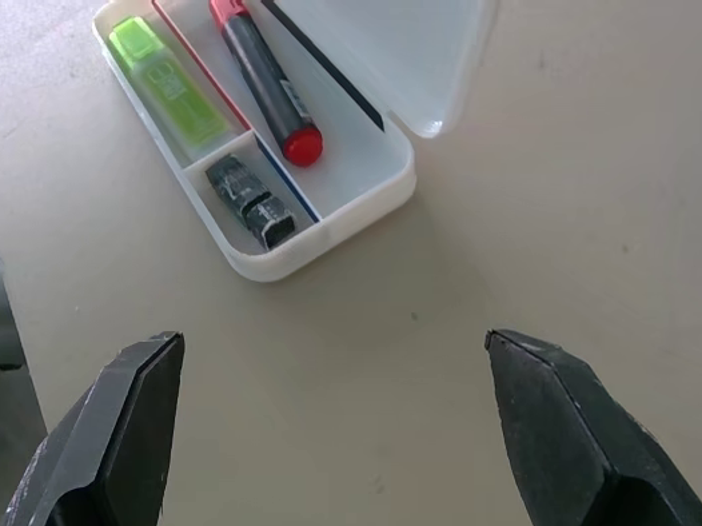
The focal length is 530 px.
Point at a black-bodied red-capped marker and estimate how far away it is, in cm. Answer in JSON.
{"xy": [295, 132], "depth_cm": 22.7}
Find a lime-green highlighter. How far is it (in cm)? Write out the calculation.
Location: (171, 94)
Endpoints: (146, 104), (185, 72)
Size in the image = sqrt((185 - 146)^2 + (104 - 72)^2) = 50 px
Real size: about 2.5 cm
Distance from the camera = focal length * real size / size in the image = 530 * 2.5 / 50 = 26.5 cm
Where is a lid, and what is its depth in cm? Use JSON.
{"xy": [407, 52], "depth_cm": 19.5}
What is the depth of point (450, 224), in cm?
21.1
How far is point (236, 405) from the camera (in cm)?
19.9
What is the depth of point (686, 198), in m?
0.193
